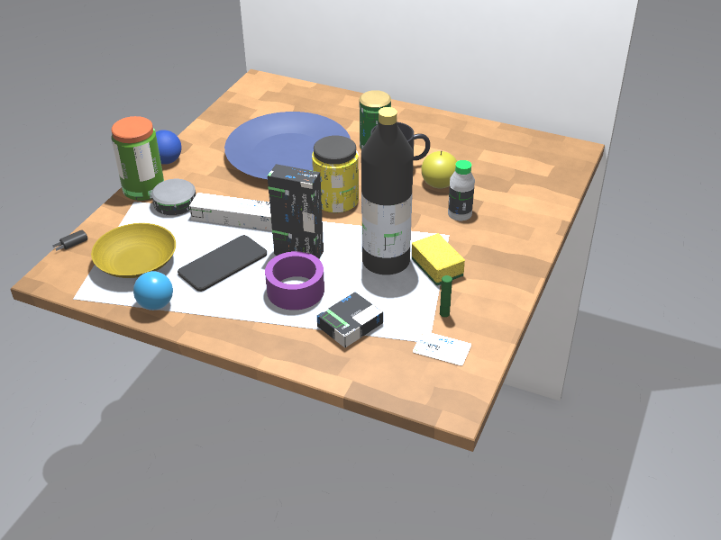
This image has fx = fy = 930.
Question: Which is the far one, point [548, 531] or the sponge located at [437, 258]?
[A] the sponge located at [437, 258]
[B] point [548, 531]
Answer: B

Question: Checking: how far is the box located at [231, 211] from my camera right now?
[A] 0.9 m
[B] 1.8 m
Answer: B

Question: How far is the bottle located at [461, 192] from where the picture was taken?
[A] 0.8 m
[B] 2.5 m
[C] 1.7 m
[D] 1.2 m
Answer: C

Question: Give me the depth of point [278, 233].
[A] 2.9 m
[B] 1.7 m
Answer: B

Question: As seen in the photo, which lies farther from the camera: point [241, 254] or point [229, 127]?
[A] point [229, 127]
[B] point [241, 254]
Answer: A

